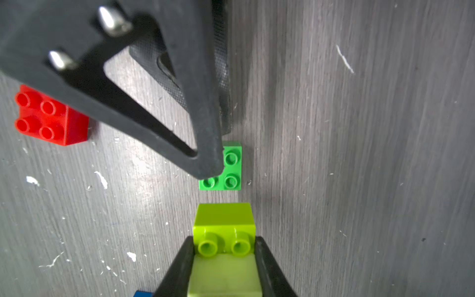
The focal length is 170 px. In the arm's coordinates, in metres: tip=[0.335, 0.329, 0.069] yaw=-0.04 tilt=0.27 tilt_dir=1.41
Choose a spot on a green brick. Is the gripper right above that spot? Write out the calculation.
Green brick: pixel (231, 166)
Spot straight below the gripper: (232, 244)
Offset right in the image ≈ 0.001 m
Offset up in the image ≈ 0.034 m
Image right, in the arm's axes = (cos(yaw), sin(yaw)) = (cos(-0.04), sin(-0.04)) = (0.999, -0.040)
Image up, in the arm's axes = (-sin(yaw), cos(yaw)) = (0.040, 0.999)
Move = offset right × image right + offset up × image up = 0.001 × (0.999, -0.040) + 0.034 × (0.040, 0.999) = (0.002, 0.034) m
New position = tip + move = (0.335, 0.329) + (0.002, 0.034) = (0.337, 0.363) m
Distance to move = √(0.002² + 0.034²) = 0.034 m
Lined up (within 0.02 m)? 0.034 ≥ 0.02, so no
